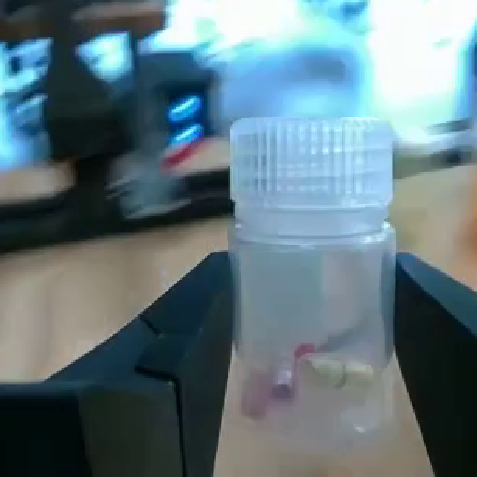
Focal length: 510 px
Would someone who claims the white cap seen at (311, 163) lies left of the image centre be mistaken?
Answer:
Yes
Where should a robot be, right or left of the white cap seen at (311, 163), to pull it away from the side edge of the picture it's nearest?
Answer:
Left
